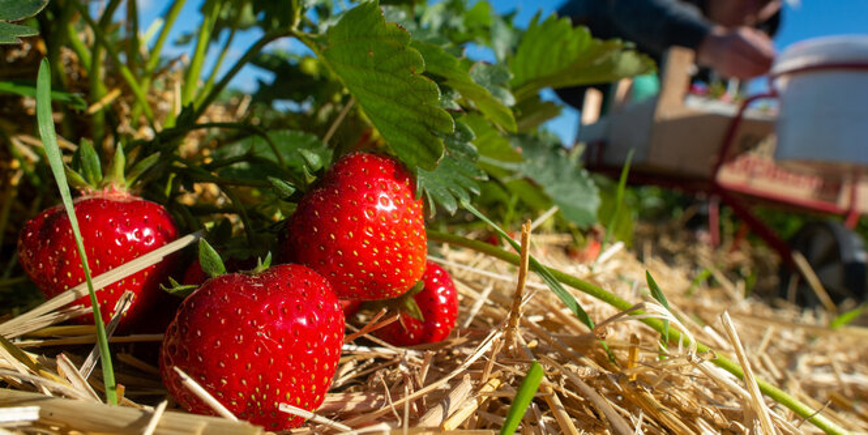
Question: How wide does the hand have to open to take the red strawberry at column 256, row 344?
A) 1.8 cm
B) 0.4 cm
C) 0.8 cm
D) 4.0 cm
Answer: D

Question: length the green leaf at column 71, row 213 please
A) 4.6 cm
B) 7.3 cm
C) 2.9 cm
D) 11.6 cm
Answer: B

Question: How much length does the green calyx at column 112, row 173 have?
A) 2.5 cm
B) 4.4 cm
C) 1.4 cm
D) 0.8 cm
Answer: A

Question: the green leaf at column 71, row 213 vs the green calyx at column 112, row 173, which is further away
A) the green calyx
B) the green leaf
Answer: A

